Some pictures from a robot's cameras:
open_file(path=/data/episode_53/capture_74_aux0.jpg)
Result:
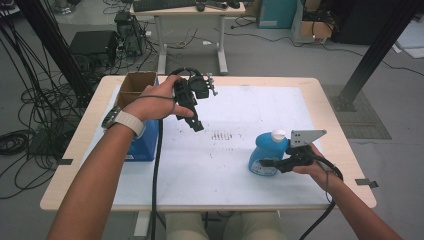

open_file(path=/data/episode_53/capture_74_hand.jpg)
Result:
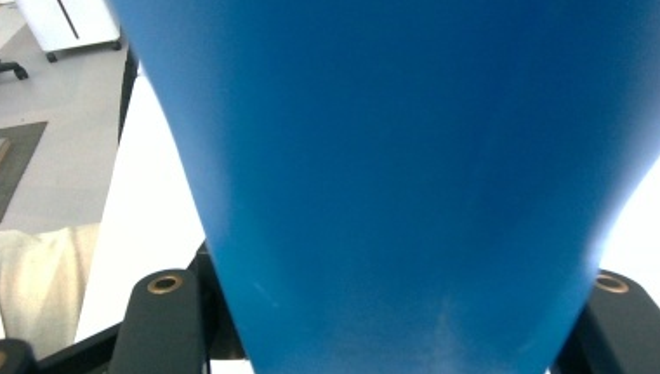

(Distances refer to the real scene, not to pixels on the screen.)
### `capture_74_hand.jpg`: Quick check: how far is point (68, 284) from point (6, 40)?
Somewhere around 3.22 m.

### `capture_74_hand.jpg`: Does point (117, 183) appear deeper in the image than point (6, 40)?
No.

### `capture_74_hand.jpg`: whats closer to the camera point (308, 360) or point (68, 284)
Point (308, 360) sits closer.

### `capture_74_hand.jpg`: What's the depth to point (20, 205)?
I'd estimate 1.33 m.

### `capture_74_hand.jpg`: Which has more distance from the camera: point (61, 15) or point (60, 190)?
Point (61, 15) is more distant.

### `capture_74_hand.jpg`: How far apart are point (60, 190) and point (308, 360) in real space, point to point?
roughly 1.65 m

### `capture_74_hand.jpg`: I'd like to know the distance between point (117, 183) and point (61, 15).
Looks like 2.70 m.

